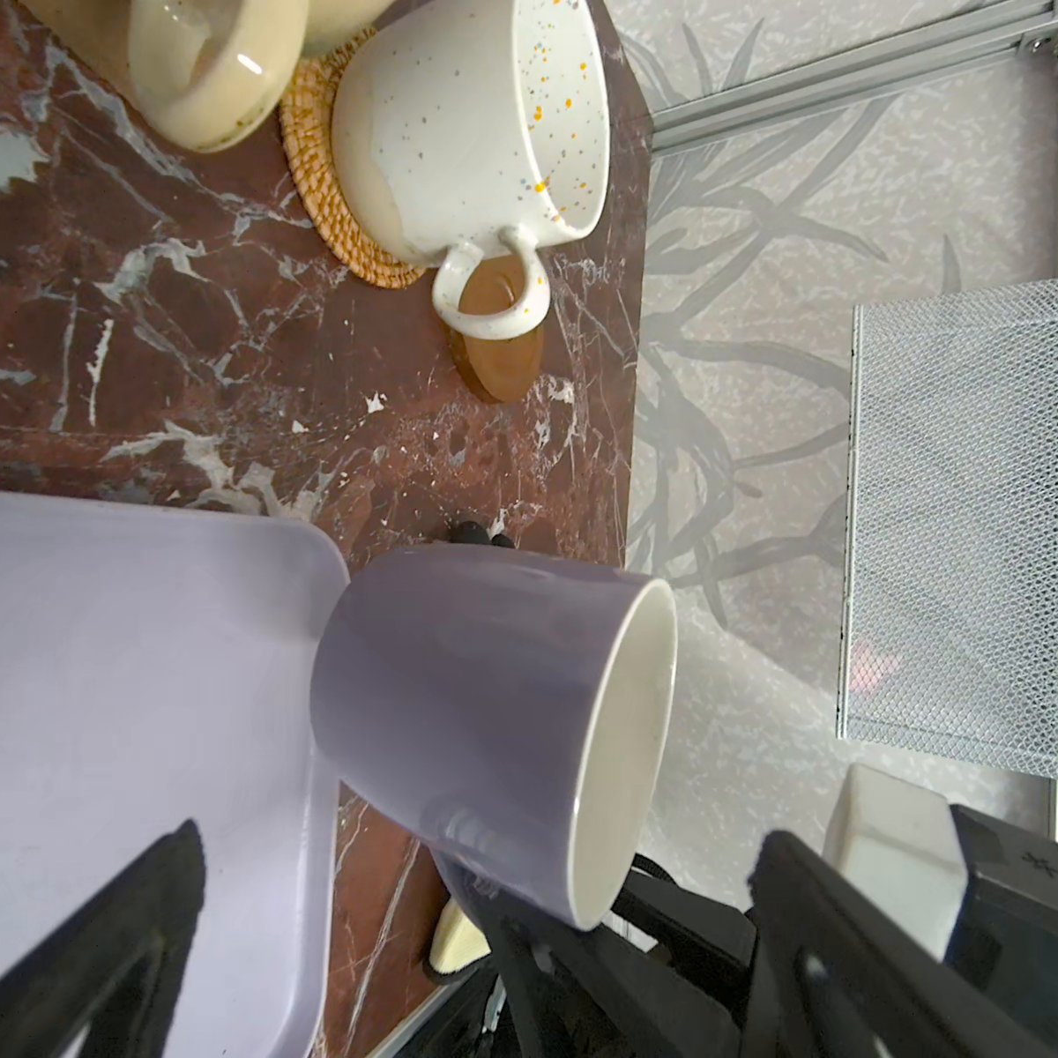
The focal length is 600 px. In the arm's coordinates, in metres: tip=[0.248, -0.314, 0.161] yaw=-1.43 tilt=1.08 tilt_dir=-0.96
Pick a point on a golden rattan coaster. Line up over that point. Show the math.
Golden rattan coaster: at (305, 108)
Spot straight below the gripper: (25, 705)
Error right in the image: about 0.101 m
Error up in the image: about 0.203 m
Image right, in the arm's axes = (cos(yaw), sin(yaw)) = (cos(-1.43), sin(-1.43)) = (0.140, -0.990)
Image up, in the arm's axes = (-sin(yaw), cos(yaw)) = (0.990, 0.140)
Move = error right * image right + error up * image up = 0.101 * (0.140, -0.990) + 0.203 * (0.990, 0.140) = (0.215, -0.072) m
Target = tip + move = (0.248, -0.314) + (0.215, -0.072) = (0.463, -0.386) m
Distance to move = sqrt(0.215^2 + (-0.072)^2) = 0.227 m
Lined up before moving (within 0.02 m)? 0.227 >= 0.02, so no
